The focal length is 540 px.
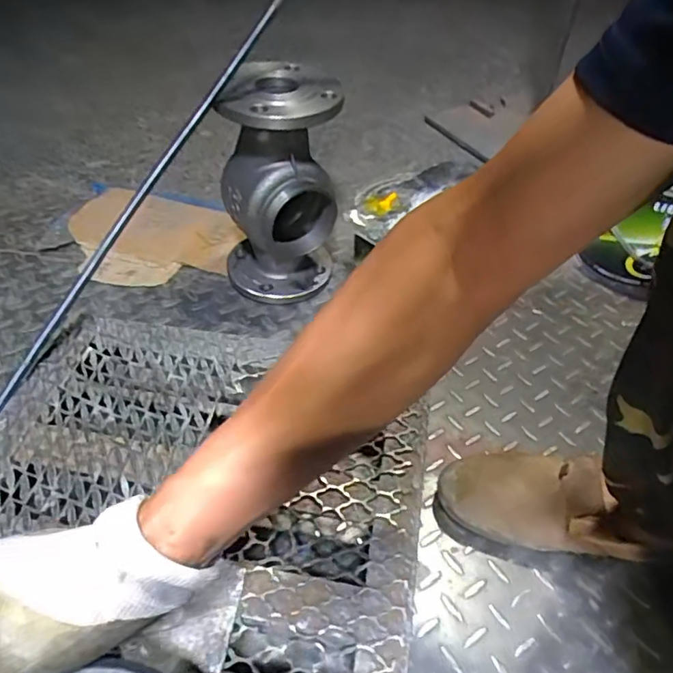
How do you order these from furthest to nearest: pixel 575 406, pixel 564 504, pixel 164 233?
1. pixel 164 233
2. pixel 575 406
3. pixel 564 504

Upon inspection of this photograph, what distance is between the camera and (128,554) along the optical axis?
0.26m

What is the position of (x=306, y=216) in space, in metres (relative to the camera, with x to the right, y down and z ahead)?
(-0.043, -0.173, 0.781)

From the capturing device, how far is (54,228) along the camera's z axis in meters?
0.90

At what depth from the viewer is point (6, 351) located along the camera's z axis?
28.29 inches

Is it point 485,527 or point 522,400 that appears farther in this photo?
point 522,400

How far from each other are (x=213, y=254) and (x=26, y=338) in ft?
0.96

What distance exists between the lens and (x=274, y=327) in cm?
75.8

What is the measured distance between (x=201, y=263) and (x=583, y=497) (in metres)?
0.63

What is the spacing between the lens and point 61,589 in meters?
0.26

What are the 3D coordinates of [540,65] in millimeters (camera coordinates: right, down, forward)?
(492, -654, 1309)

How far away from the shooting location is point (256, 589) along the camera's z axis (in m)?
0.42

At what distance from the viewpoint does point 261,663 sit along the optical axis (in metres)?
0.39

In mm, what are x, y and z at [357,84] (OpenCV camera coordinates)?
(42, -511, 1104)

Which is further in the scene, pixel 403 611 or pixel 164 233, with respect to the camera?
pixel 164 233

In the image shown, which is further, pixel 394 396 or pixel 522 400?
pixel 522 400

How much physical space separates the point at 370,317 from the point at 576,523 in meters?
0.34

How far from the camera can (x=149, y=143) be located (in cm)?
111.6

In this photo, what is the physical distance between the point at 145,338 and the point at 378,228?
29.3 cm

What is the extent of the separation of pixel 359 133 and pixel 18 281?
2.405 feet

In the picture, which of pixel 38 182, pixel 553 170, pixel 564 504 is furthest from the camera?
pixel 38 182

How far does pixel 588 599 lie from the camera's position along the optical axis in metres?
0.50

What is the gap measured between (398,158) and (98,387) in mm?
749
